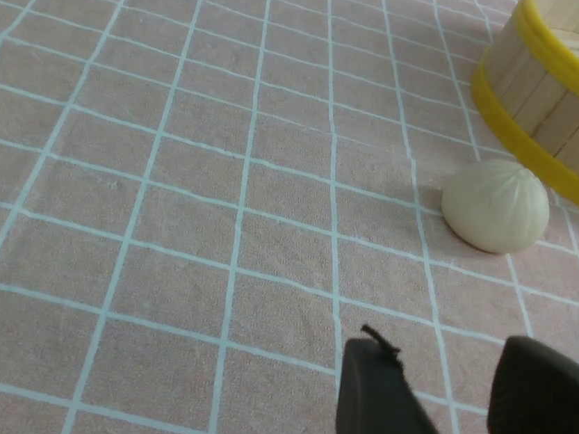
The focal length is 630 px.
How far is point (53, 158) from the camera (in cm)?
29.4
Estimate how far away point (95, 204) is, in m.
0.282
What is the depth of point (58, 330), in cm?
23.1
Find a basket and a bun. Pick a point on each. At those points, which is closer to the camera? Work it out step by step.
Basket: pixel (550, 109), depth ≈ 38.0 cm
Bun: pixel (496, 206), depth ≈ 31.1 cm
Comparison: 31.1 < 38.0
Closer to the camera: bun
